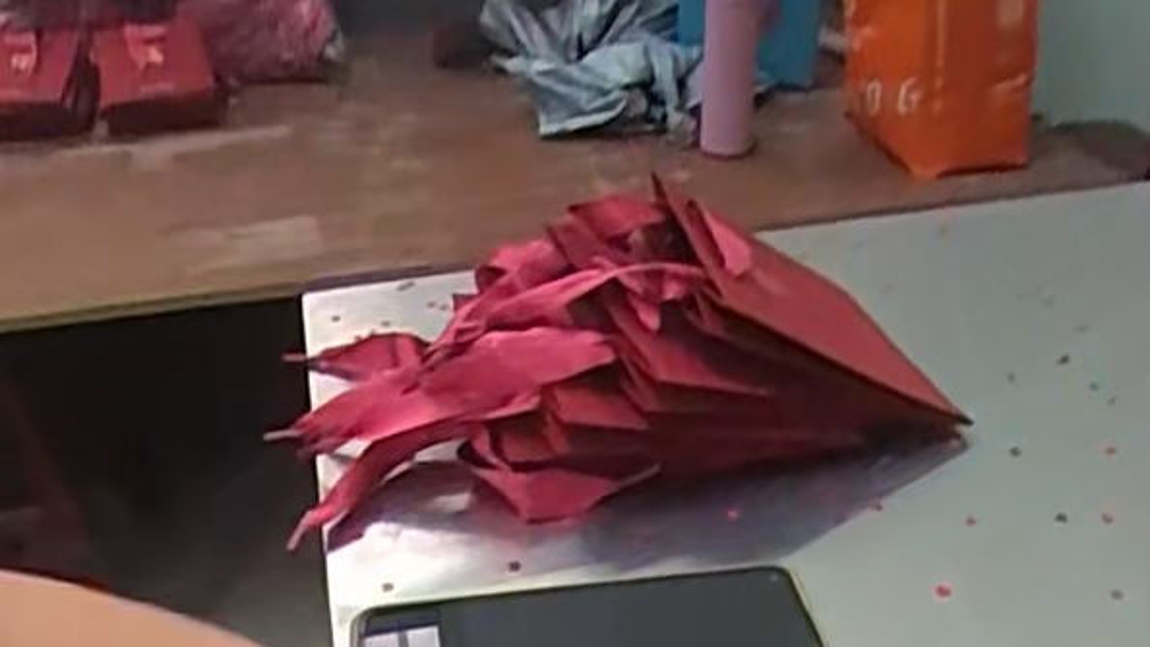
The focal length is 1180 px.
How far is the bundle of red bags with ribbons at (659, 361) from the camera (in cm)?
54.1
